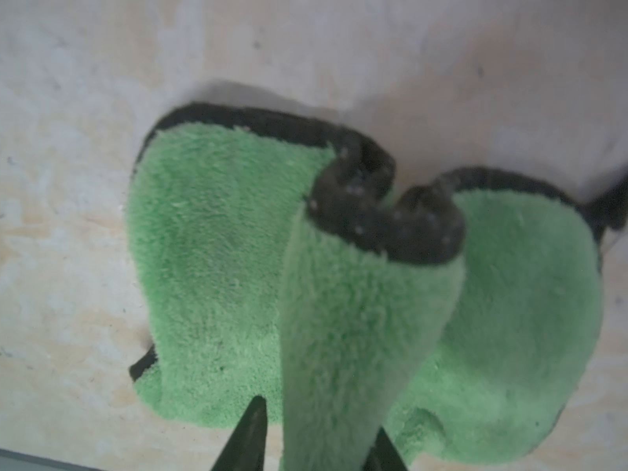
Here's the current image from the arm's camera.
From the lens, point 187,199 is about 83 mm away.
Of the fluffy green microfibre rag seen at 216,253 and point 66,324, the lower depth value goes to the fluffy green microfibre rag seen at 216,253.
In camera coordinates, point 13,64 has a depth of 93 mm.
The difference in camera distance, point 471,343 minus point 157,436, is -77 mm.
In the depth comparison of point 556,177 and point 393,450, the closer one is point 393,450.
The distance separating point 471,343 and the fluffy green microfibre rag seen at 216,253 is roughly 93 mm.
